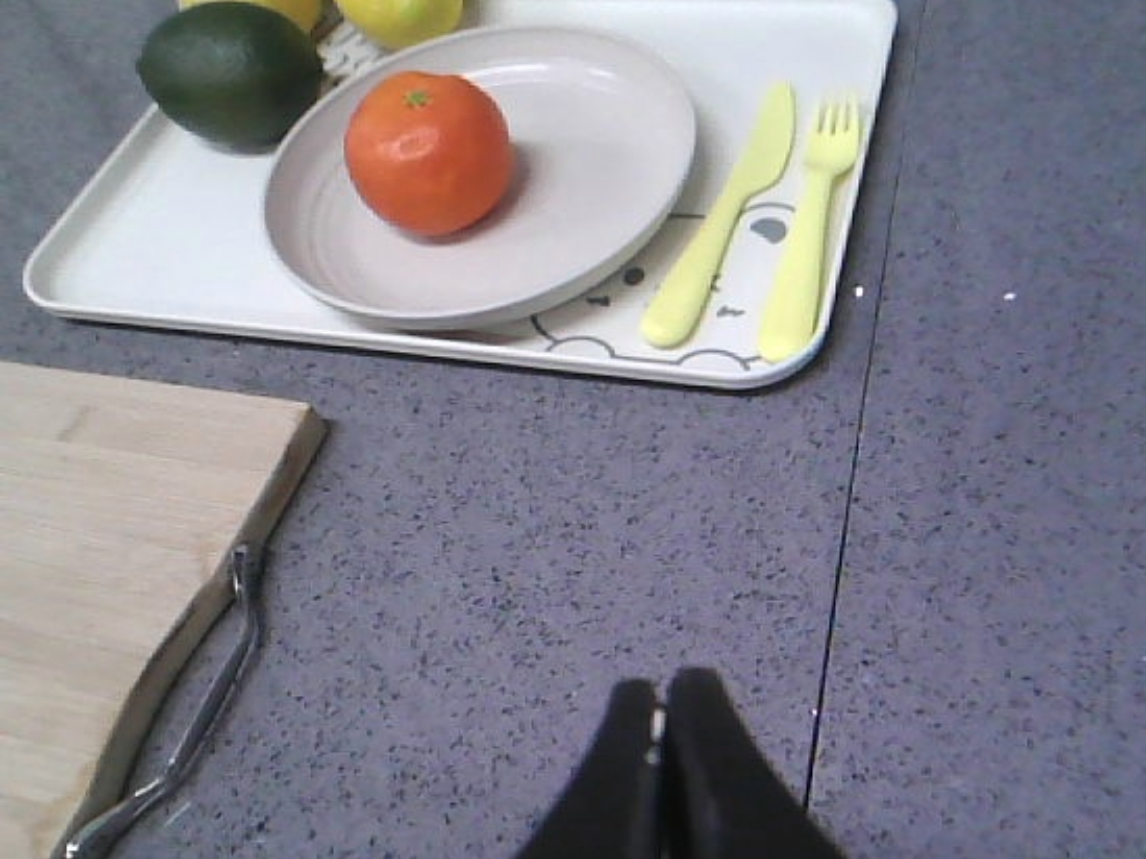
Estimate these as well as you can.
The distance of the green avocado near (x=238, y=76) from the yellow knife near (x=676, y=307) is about 25.1 centimetres.
